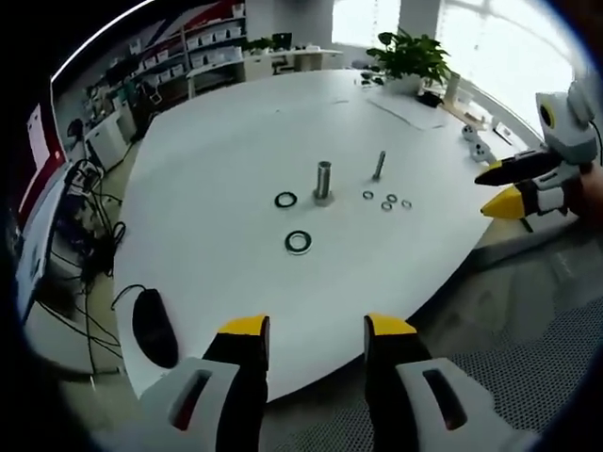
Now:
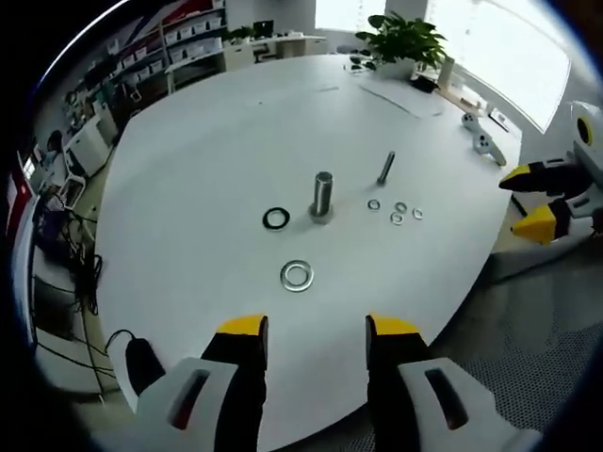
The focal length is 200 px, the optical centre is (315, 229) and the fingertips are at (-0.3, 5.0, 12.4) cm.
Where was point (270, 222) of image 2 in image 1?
[280, 202]
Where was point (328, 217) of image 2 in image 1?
[328, 200]
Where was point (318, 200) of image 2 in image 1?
[321, 184]
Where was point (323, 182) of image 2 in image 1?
[324, 168]
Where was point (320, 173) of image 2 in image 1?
[322, 162]
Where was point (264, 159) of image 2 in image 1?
[278, 156]
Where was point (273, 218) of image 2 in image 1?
[283, 200]
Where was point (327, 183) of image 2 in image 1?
[327, 169]
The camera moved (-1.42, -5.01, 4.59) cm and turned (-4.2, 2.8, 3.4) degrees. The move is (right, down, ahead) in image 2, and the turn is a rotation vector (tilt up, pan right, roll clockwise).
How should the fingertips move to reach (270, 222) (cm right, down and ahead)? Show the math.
Same point in image 1: (280, 202)
Lens distortion: small
Corrected for the turn = (280, 202) rotated by (4.2, -2.8, -3.4) degrees = (267, 189)
Parallax in y = 189 − 222 = -33 px
Pixels from centre = 189 − 229 = -40 px
Depth = (focal length × move down − pixels from centre × move ahead) ÷ parallax = (200 × (-5.01) − (-40) × 4.59) ÷ (-33) = (-1002 − (-183.6)) ÷ (-33) = -818.4 ÷ (-33) = 24.8 cm
Right of the camera = (x − centre x) × depth ÷ focal length = (270 − 315) × 24.8 ÷ 200 = -5.6 cm
Down from the camera = (y − centre y) × depth ÷ focal length = (222 − 229) × 24.8 ÷ 200 = -0.9 cm
From the fingertips = (right, down, depth) − fingertips = (-5.6, -0.9, 24.8) − (-0.3, 5.0, 12.4) = (-5.3, -5.9, 12.4) cm
Between the fingers? no
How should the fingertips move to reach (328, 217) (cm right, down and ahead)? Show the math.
Same point in image 1: (328, 200)
Lens distortion: small
Corrected for the turn = (328, 200) rotated by (4.2, -2.8, -3.4) degrees = (316, 184)
Parallax in y = 184 − 217 = -33 px
Pixels from centre = 184 − 229 = -45 px
Depth = (focal length × move down − pixels from centre × move ahead) ÷ parallax = (200 × (-5.01) − (-45) × 4.59) ÷ (-33) = (-1002 − (-206.55)) ÷ (-33) = -795.45 ÷ (-33) = 24.1 cm
Right of the camera = (x − centre x) × depth ÷ focal length = (328 − 315) × 24.1 ÷ 200 = 1.6 cm
Down from the camera = (y − centre y) × depth ÷ focal length = (217 − 229) × 24.1 ÷ 200 = -1.4 cm
From the fingertips = (right, down, depth) − fingertips = (1.6, -1.4, 24.1) − (-0.3, 5.0, 12.4) = (1.9, -6.4, 11.7) cm
Between the fingers? no
